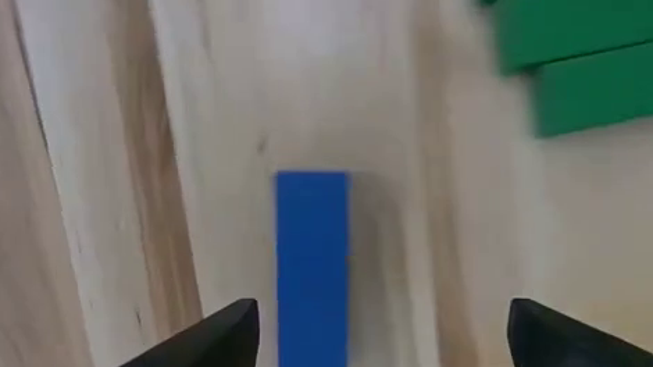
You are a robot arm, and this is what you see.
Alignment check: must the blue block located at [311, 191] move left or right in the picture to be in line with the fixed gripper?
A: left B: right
B
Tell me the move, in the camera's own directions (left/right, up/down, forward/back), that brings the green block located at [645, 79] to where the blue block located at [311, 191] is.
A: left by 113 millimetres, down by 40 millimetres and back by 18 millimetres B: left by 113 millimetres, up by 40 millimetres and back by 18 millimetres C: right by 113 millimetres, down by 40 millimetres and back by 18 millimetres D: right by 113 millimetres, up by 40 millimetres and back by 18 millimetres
A
